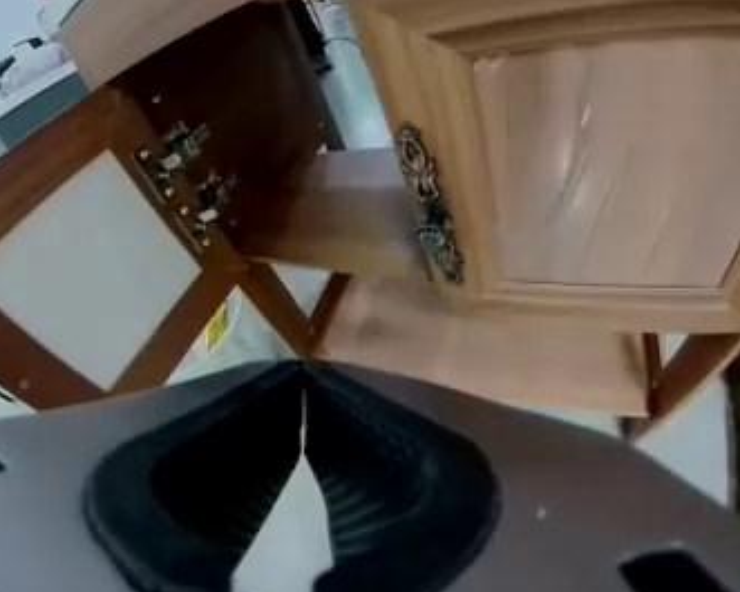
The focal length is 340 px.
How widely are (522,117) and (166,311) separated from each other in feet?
1.209

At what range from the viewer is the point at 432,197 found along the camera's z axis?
0.683ft

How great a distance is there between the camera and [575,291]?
0.246 metres

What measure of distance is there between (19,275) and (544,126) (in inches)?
15.11

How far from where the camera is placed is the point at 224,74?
344mm

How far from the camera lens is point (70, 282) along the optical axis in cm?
23.4

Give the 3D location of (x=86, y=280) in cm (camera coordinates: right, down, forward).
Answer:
(-25.5, 0.0, 24.7)

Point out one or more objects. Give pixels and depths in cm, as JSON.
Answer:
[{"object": "ornate metal handle", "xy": [432, 211], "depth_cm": 21.8}]

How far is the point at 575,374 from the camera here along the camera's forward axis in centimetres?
49.0

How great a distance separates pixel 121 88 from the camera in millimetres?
224

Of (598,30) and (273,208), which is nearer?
(598,30)

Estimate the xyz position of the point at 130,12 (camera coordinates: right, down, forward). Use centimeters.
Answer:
(-16.6, -19.3, 14.4)

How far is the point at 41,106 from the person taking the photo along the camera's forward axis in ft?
1.541

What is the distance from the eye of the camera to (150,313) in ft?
1.044

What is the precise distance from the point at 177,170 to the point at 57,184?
128mm

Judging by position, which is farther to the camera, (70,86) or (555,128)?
(70,86)

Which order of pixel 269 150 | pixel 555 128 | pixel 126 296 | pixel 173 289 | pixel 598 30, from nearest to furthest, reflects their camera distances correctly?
pixel 598 30 < pixel 555 128 < pixel 126 296 < pixel 173 289 < pixel 269 150

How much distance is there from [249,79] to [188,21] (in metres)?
0.277
